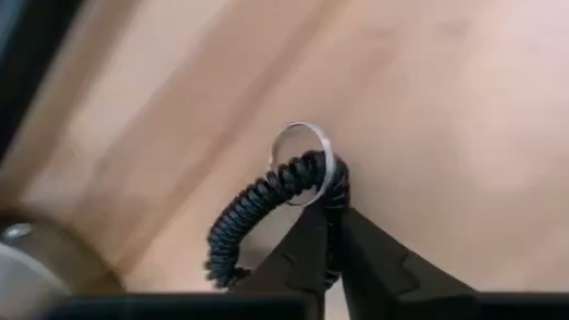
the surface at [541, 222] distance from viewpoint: 9cm
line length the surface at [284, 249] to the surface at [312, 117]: 4cm
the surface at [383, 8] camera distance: 9cm
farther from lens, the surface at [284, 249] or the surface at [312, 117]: the surface at [312, 117]
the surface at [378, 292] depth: 6cm
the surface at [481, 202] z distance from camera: 9cm
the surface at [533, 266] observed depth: 9cm
